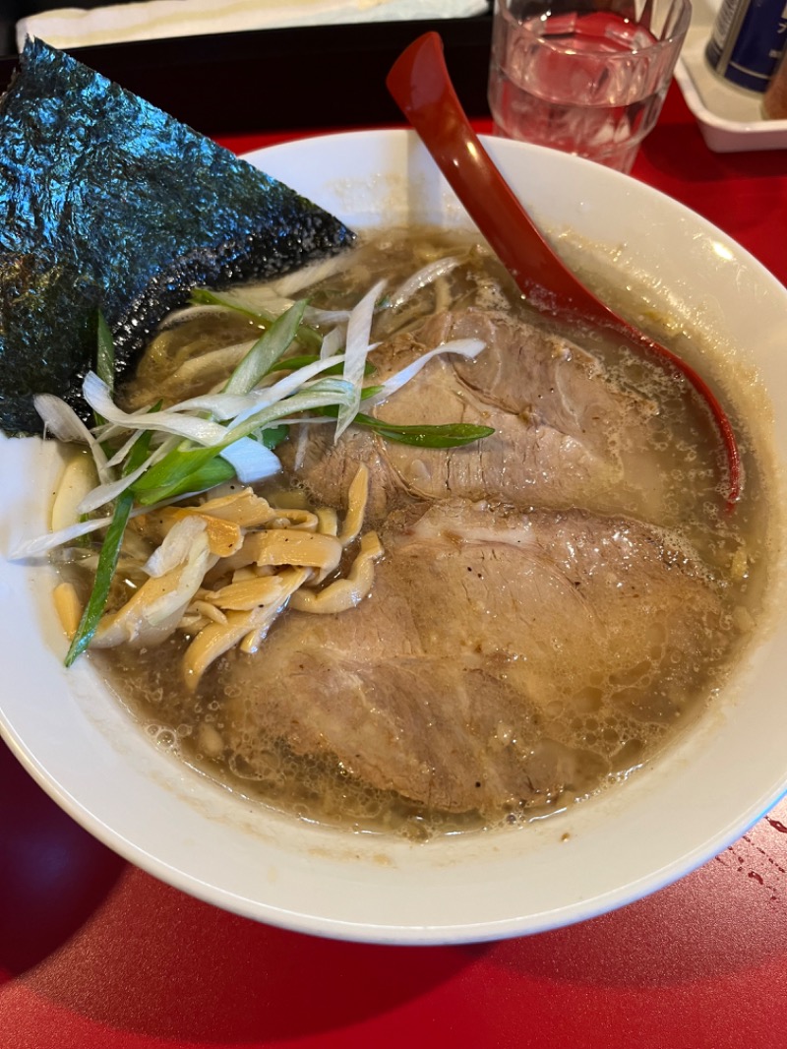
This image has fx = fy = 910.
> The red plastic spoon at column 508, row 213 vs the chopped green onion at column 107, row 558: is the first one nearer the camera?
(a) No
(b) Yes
a
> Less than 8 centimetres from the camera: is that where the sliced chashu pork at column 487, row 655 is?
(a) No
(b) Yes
a
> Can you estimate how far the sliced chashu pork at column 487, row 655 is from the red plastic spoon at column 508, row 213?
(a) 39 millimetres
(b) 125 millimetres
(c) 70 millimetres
b
